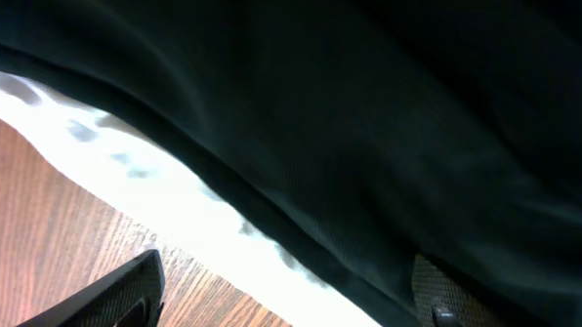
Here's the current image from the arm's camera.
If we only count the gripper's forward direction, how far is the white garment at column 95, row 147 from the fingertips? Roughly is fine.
0.05 m
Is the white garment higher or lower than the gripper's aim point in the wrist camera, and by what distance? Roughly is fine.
0.02 m up
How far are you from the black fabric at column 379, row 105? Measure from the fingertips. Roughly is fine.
0.06 m
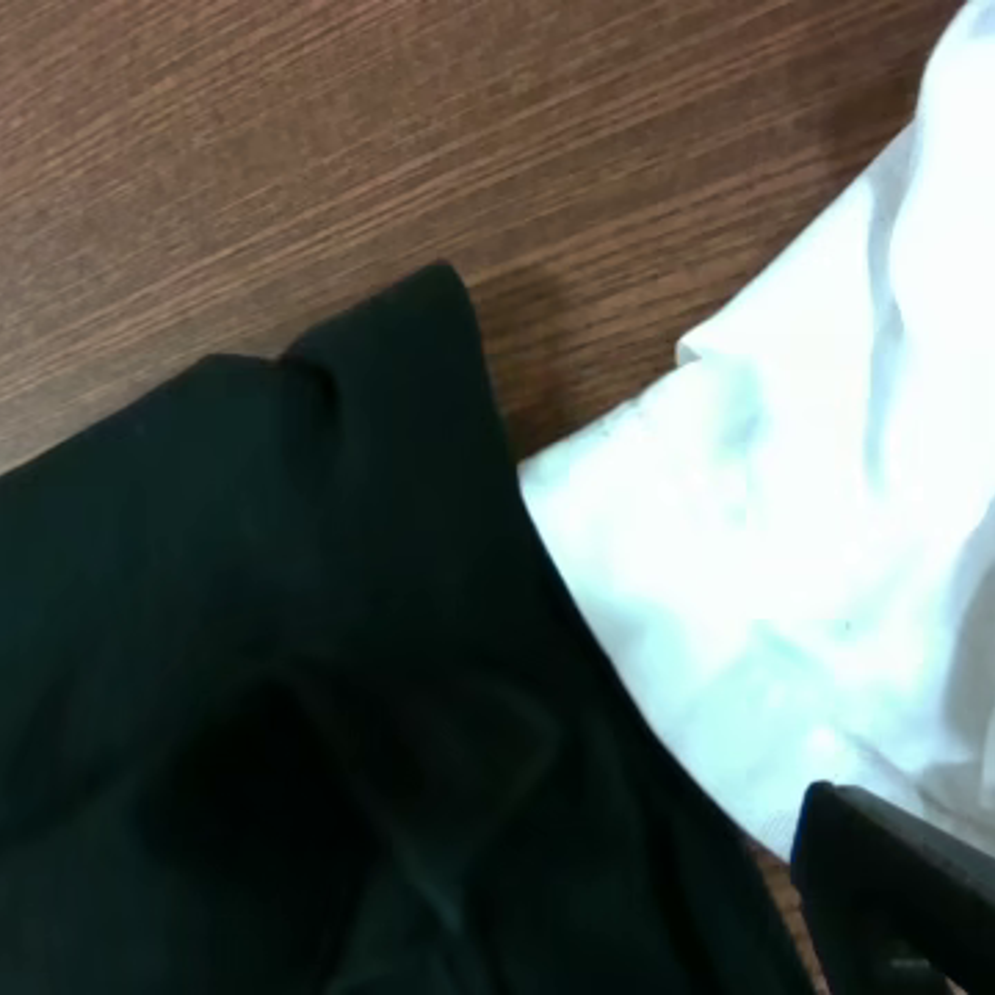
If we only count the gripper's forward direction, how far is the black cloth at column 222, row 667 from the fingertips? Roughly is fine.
0.07 m
